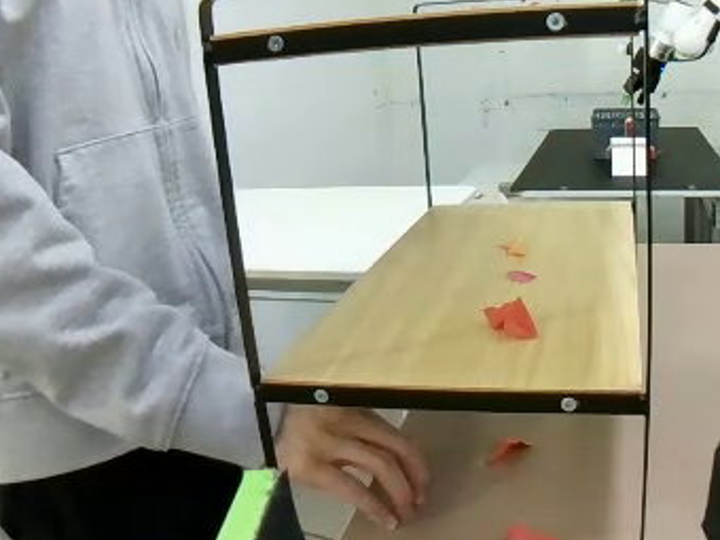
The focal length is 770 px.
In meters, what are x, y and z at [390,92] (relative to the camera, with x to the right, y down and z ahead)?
(0.137, -0.838, 3.555)

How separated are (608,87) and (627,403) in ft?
10.904

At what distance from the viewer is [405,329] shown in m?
0.449

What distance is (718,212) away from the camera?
185.8cm

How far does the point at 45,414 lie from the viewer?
0.558 metres

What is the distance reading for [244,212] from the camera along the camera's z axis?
5.141 feet

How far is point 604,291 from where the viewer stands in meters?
0.475

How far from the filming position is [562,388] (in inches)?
14.05

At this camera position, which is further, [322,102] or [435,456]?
[322,102]

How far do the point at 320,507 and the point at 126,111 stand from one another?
1571 millimetres

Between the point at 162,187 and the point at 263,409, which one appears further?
the point at 162,187

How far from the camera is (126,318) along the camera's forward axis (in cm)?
47.3

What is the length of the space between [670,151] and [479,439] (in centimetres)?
193.2

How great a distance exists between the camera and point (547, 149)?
246.6 cm

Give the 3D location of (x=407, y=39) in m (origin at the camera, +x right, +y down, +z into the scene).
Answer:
(0.020, -0.102, 0.327)

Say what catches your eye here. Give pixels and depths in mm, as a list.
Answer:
- shelf [460,329]: 440 mm

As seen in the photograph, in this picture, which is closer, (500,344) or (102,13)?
(500,344)

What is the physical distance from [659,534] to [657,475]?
75mm
